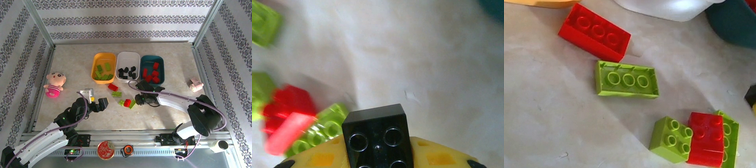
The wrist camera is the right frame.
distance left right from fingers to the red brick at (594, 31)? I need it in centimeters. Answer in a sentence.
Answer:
The lateral shift required before the jaws line up with the red brick at (594, 31) is 3.2 cm left.
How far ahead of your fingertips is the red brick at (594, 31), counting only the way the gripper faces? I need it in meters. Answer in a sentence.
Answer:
The approach depth from the fingertips to the red brick at (594, 31) is about 0.176 m.
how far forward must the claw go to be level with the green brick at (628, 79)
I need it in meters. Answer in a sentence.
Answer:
The approach depth from the fingertips to the green brick at (628, 79) is about 0.161 m.
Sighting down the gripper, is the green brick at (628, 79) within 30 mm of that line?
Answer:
no
